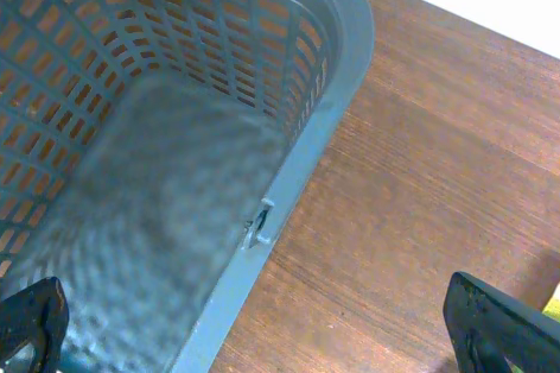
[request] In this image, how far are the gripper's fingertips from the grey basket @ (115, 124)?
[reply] 449 mm.
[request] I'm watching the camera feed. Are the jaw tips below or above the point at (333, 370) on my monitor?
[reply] Above.
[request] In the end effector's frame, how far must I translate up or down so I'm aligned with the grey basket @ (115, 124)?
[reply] 105 mm down.
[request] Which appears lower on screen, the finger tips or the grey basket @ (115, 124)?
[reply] The finger tips.
